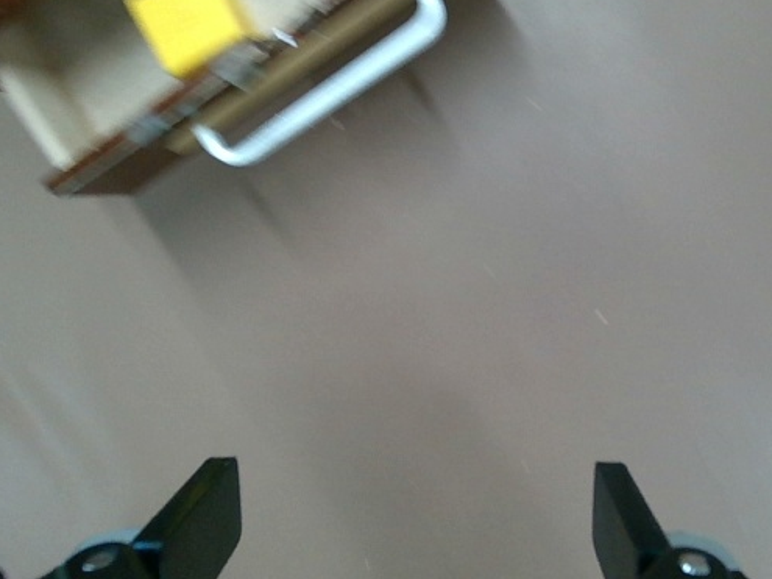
Trading the positions of the yellow block at pixel 189,16 and the handle at pixel 415,36, which of them, the yellow block at pixel 189,16 or the handle at pixel 415,36, moves to the left? the handle
Which would a vertical shutter slit moving right-to-left across the frame expose first, the yellow block at pixel 189,16 or the handle at pixel 415,36? the handle
